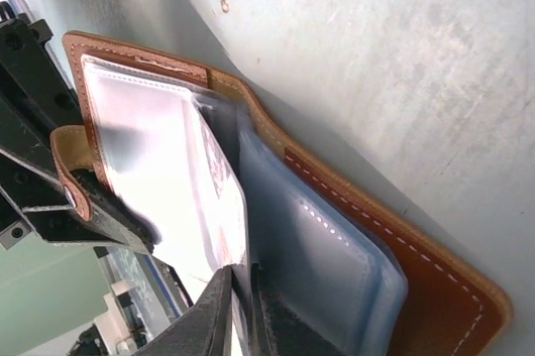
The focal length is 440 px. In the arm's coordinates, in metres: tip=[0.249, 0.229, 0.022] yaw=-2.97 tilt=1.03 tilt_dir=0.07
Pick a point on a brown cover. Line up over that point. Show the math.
Brown cover: at (454, 317)
Where the gripper would land: (275, 260)
Error right in the image ≈ 0.061 m
Error up in the image ≈ 0.047 m, ignoring height (the point only appears below the landing spot because of the viewpoint)
Image right, in the arm's axes = (cos(yaw), sin(yaw)) = (cos(-2.97), sin(-2.97)) = (-0.985, -0.171)
Image up, in the arm's axes = (-sin(yaw), cos(yaw)) = (0.171, -0.985)
Move = error right × image right + error up × image up = 0.061 × (-0.985, -0.171) + 0.047 × (0.171, -0.985) = (-0.052, -0.057) m
Target = tip + move = (0.249, 0.229) + (-0.052, -0.057) = (0.197, 0.172) m
Length of the move = √((-0.052)² + (-0.057)²) = 0.077 m
Lined up to begin with (within 0.02 m)? 0.077 ≥ 0.02, so no
